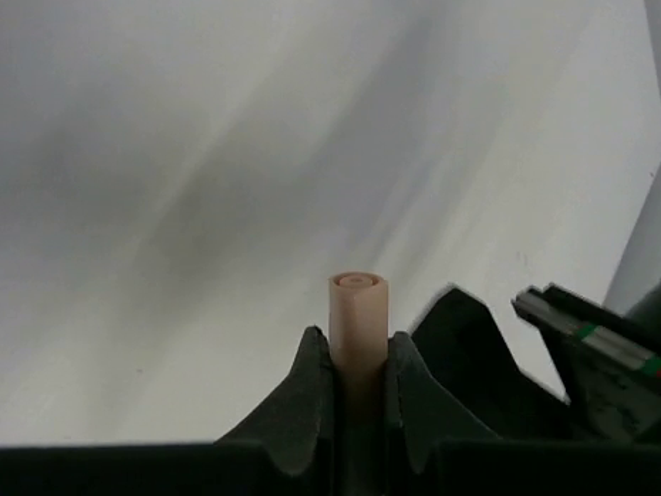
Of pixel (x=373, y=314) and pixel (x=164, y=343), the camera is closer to pixel (x=373, y=314).
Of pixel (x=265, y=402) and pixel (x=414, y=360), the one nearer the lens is pixel (x=265, y=402).
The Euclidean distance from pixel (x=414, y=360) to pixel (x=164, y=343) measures 17.3 cm.
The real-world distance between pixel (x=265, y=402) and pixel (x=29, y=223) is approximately 15.9 cm.
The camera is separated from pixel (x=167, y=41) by 24.1 cm.
